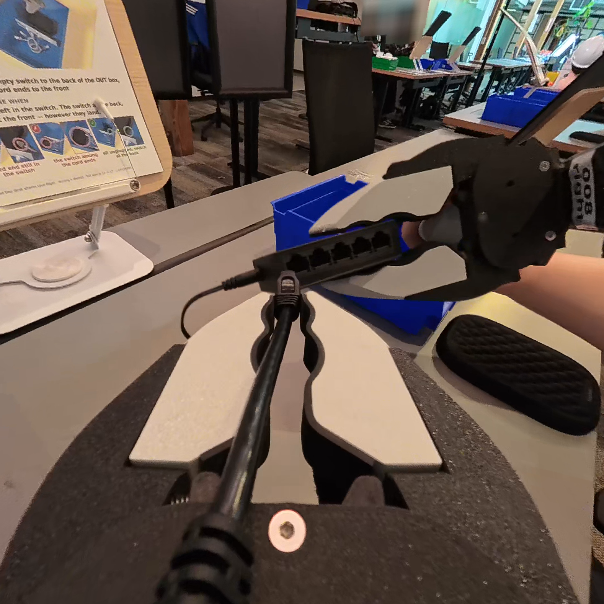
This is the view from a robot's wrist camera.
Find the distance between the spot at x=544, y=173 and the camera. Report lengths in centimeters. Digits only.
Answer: 19.0
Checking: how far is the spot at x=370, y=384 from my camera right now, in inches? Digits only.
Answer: 3.2
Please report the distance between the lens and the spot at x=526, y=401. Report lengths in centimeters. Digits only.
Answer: 35.8
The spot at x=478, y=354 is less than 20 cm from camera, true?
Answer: No.
